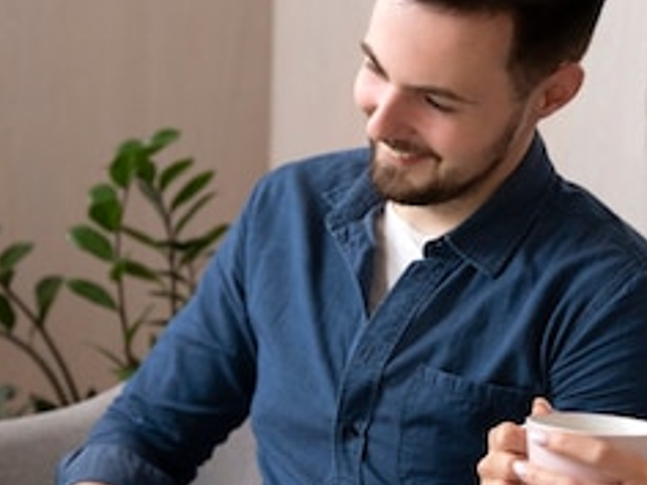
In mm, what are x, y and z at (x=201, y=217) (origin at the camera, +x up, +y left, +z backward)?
(40, 198, -3129)

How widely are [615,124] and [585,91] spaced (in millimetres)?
69

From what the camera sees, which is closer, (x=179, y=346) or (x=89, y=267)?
(x=179, y=346)

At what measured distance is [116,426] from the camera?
1.80m

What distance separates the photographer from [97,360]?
3.06 metres

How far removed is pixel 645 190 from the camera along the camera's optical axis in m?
2.18

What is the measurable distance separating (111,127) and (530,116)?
1.47 m

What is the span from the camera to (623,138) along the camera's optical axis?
2.22 m

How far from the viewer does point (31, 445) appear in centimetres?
192

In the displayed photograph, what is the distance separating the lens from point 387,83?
1.60 metres

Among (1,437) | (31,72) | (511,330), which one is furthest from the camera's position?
(31,72)

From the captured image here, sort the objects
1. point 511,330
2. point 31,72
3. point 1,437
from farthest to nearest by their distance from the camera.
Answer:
point 31,72 > point 1,437 > point 511,330

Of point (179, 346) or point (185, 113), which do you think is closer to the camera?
point (179, 346)

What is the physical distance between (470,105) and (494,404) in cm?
25

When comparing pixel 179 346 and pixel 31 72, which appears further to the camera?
pixel 31 72

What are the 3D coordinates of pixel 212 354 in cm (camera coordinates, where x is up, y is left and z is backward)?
(-11, 10, -180)

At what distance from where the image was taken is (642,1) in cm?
217

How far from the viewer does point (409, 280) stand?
1.62 meters

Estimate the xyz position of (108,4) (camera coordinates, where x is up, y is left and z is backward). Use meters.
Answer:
(0.36, 0.33, -2.97)

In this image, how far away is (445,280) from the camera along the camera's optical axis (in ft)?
5.28

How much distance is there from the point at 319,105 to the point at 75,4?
1.31 feet

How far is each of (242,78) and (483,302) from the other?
1568mm

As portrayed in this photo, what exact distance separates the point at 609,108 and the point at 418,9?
27.5 inches
